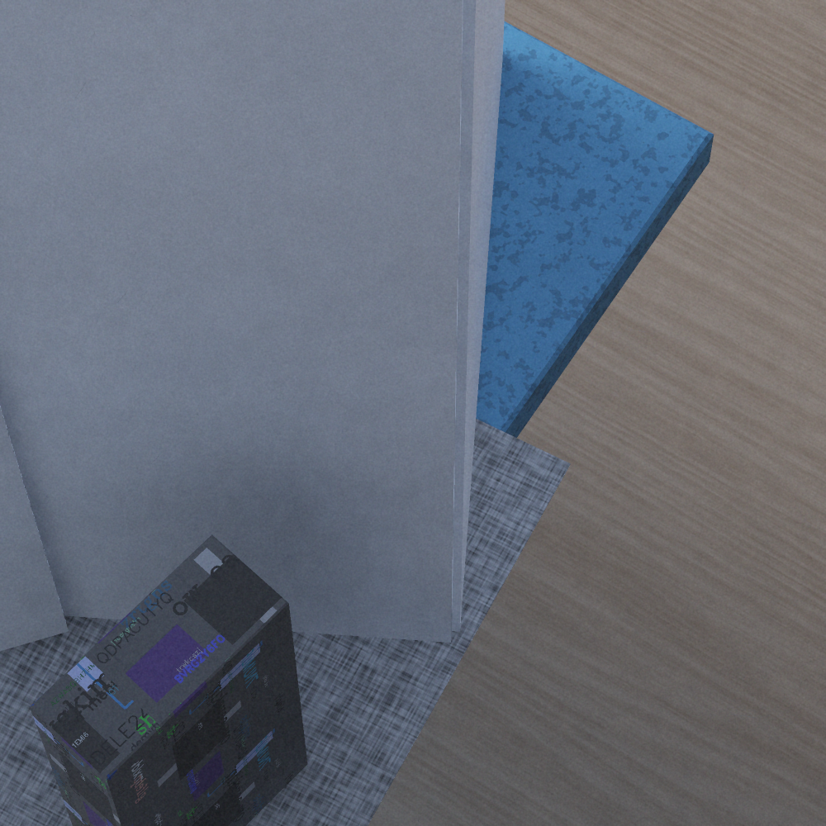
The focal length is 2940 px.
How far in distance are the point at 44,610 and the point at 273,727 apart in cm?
12.8

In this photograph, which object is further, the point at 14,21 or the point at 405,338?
the point at 405,338

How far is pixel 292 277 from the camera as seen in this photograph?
96.1 cm

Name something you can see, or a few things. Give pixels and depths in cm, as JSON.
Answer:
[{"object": "box", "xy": [181, 704], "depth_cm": 104.5}]

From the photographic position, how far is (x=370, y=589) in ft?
3.94

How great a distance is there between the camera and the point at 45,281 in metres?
0.98

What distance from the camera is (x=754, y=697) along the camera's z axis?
6.205ft

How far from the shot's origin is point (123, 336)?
1.01 m

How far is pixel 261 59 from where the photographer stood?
0.84 metres

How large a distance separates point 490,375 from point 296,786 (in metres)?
0.21

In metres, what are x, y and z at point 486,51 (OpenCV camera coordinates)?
(0.025, -0.123, 0.996)

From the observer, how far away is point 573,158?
135.1 cm

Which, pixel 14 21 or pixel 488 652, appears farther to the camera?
pixel 488 652

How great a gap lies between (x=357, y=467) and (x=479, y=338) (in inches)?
6.72

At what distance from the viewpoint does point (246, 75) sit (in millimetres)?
851

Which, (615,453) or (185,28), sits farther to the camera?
(615,453)

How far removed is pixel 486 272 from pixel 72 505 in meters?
0.25

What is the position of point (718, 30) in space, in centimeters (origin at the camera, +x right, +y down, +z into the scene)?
(21.9, -27.5, 211.0)
